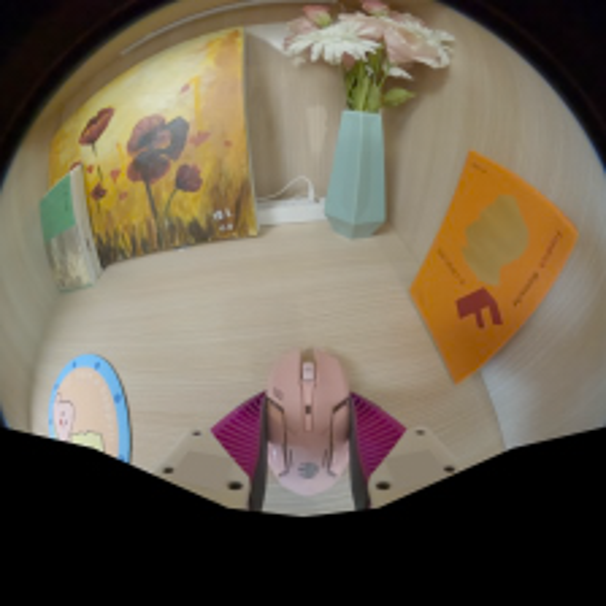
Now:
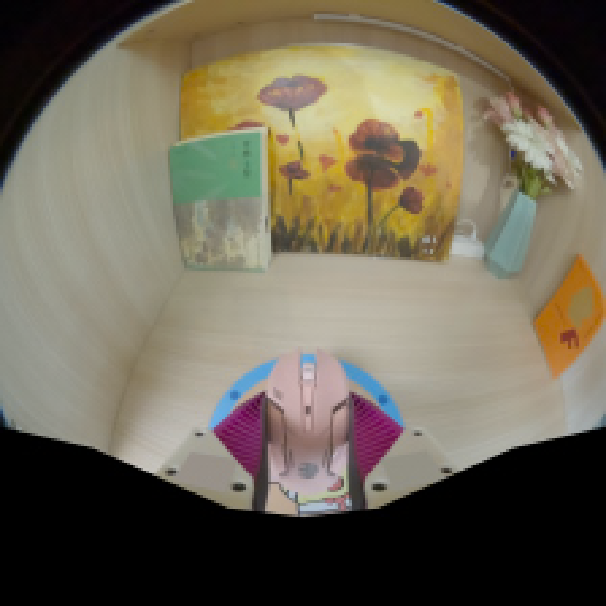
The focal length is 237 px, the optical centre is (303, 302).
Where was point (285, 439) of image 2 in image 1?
moved
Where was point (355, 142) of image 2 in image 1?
[131, 146]
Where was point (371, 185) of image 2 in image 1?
[148, 179]
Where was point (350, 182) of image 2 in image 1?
[132, 185]
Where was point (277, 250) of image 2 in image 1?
[104, 263]
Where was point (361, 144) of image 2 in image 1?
[135, 146]
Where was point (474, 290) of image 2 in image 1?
[289, 261]
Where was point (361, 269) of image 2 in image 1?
[155, 266]
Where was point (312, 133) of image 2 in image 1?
[105, 155]
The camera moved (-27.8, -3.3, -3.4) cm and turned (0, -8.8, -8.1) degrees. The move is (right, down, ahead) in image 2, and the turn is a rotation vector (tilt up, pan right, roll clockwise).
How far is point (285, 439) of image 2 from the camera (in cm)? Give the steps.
Match in image 1: it moved, so can't triangulate
Depth by eye ≈ 11.9 cm
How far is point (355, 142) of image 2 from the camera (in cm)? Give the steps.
Match in image 1: (131, 146)
Lens distortion: too large to triangulate
Depth by eye ≈ 29.8 cm
